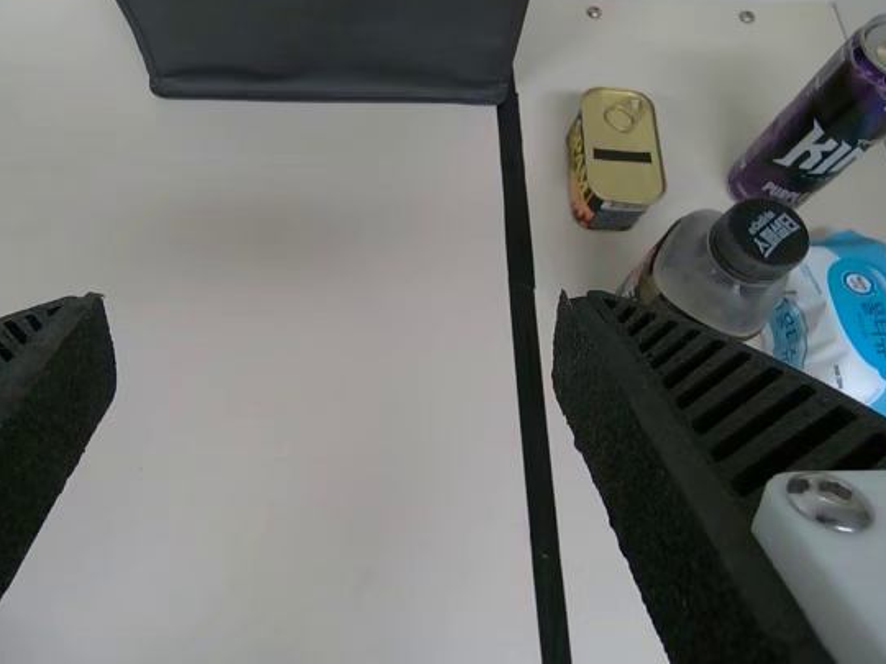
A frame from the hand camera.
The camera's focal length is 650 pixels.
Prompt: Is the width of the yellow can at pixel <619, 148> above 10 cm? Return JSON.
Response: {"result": false}

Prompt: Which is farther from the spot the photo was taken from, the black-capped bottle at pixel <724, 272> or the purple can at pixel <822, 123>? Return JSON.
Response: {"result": "purple can"}

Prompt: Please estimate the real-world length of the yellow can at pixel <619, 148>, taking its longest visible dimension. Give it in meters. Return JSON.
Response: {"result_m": 0.112}

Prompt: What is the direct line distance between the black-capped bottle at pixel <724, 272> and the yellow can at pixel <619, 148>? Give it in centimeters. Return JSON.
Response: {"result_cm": 18.0}

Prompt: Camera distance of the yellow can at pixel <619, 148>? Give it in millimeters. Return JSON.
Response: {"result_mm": 474}

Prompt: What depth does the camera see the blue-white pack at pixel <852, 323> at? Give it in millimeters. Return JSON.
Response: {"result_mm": 413}

